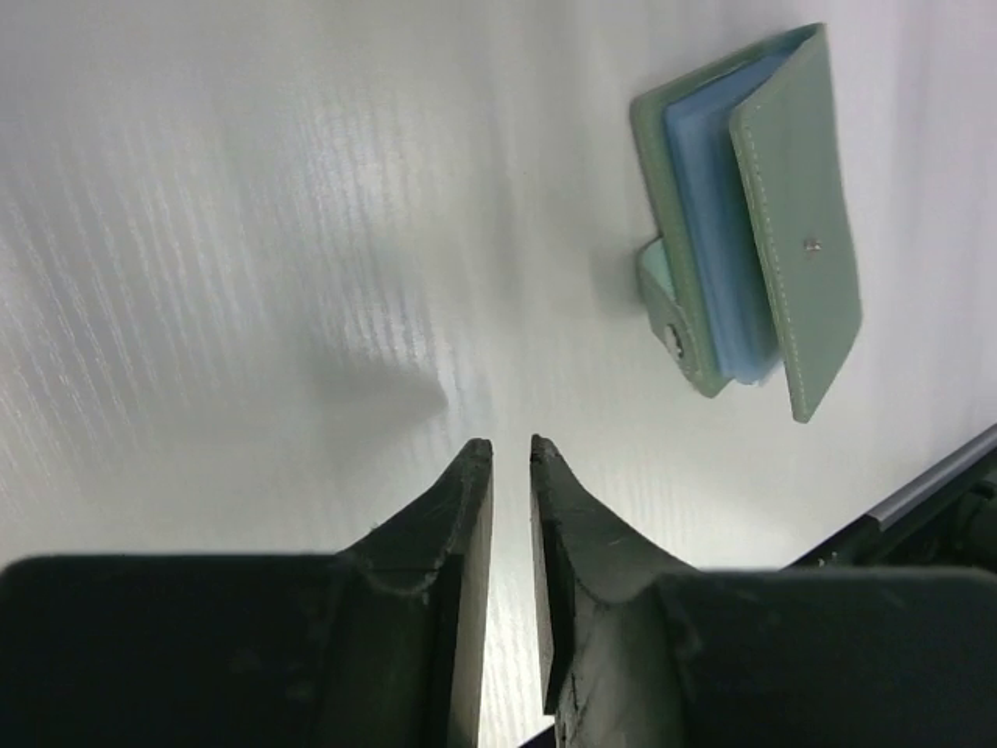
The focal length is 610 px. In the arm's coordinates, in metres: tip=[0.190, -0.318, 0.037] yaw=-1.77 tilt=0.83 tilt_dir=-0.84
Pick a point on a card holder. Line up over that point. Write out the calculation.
Card holder: at (801, 253)
Spot straight below the gripper: (462, 426)
Error right in the image ≈ 0.095 m
Error up in the image ≈ 0.046 m
Image right, in the arm's axes = (cos(yaw), sin(yaw)) = (cos(-1.77), sin(-1.77)) = (-0.198, -0.980)
Image up, in the arm's axes = (-sin(yaw), cos(yaw)) = (0.980, -0.198)
Move = error right × image right + error up × image up = 0.095 × (-0.198, -0.980) + 0.046 × (0.980, -0.198) = (0.026, -0.102) m
New position = tip + move = (0.190, -0.318) + (0.026, -0.102) = (0.216, -0.420) m
Distance to move = √(0.026² + (-0.102)²) = 0.105 m
Lined up to begin with (within 0.02 m)? 0.105 ≥ 0.02, so no
